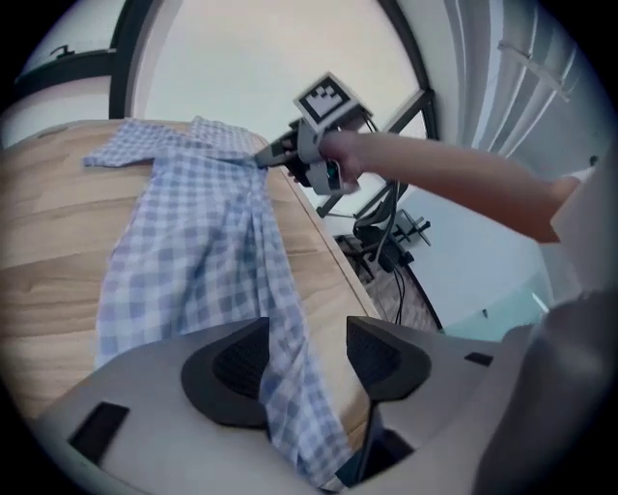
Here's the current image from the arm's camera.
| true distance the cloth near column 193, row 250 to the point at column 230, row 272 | 4.5 cm. |
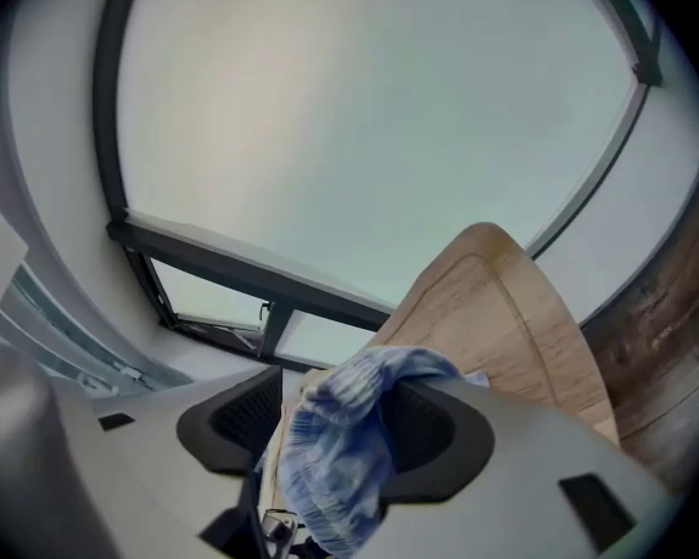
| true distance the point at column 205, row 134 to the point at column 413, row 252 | 76.8 cm. |
